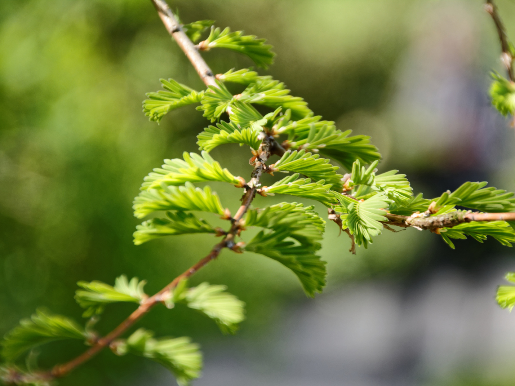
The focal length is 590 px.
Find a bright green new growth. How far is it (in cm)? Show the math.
Position in the image: (188, 172)
Opposite edges: (144, 178), (241, 178)
Size in the image = 241 - 144 = 97 px
Actual size ≈ 2.4 cm
Distance = focal length * actual size / size in the image = 590 * 2.4 / 97 = 14.6 cm
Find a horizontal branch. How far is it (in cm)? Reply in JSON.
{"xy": [463, 219], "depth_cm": 15.0}
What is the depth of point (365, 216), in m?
0.152
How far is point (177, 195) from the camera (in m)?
0.137
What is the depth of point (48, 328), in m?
0.164
